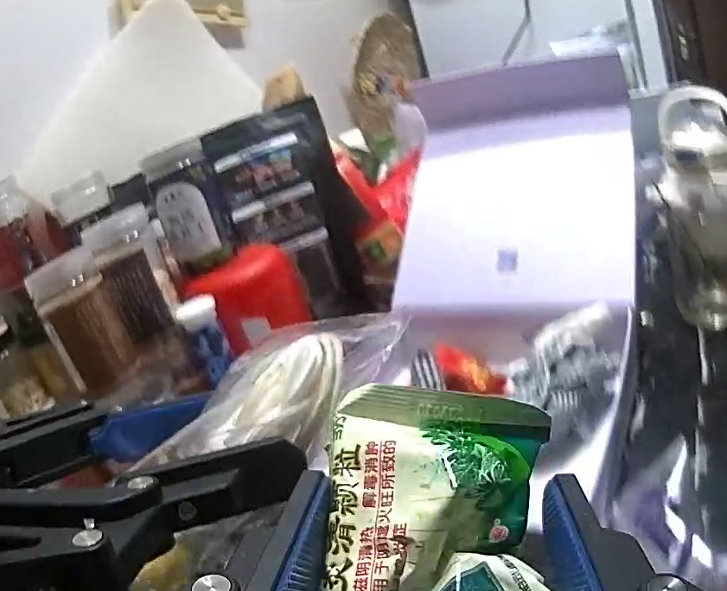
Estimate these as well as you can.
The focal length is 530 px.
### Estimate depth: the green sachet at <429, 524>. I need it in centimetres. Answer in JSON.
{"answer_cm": 10.1}

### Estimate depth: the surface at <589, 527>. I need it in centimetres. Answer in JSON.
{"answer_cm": 8.6}

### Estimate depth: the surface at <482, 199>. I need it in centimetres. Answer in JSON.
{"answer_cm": 49.5}

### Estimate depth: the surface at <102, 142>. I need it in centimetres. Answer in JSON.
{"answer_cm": 53.5}

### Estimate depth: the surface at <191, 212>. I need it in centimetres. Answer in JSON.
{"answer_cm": 43.9}

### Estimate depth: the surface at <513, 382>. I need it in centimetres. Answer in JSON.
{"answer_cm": 37.1}

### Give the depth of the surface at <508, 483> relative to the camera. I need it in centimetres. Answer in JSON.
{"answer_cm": 10.6}

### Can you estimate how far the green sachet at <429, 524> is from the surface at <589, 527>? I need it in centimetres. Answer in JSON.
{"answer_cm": 3.3}

